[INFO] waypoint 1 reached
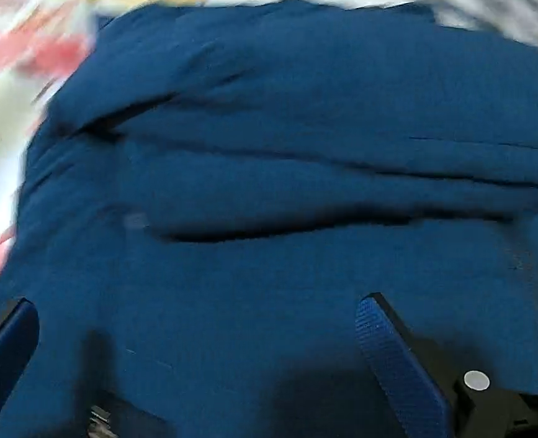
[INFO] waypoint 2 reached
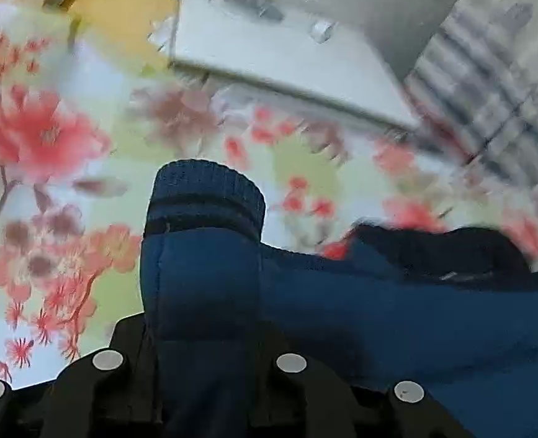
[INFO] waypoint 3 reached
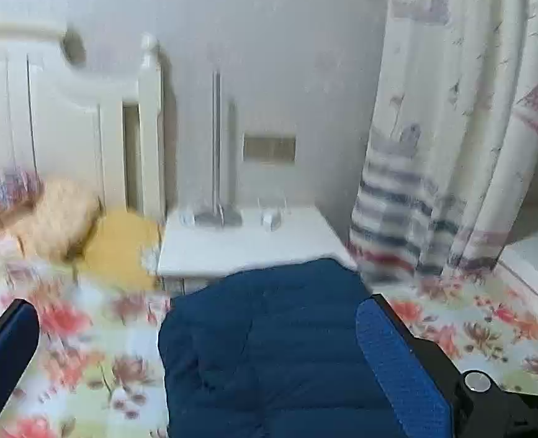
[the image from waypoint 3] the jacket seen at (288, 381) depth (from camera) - 31.6 cm
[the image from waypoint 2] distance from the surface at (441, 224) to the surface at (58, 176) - 31.0 cm
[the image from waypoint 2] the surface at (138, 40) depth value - 59.0 cm
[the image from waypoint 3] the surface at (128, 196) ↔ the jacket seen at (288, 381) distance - 105.6 cm
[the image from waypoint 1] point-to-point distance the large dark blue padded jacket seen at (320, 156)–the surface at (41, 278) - 13.1 cm
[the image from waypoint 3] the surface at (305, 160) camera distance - 132.0 cm
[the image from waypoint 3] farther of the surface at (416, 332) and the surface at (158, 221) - The surface at (158, 221)
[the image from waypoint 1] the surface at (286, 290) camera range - 14.8 cm
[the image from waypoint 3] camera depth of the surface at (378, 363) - 10.1 cm
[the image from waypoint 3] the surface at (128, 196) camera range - 122.5 cm
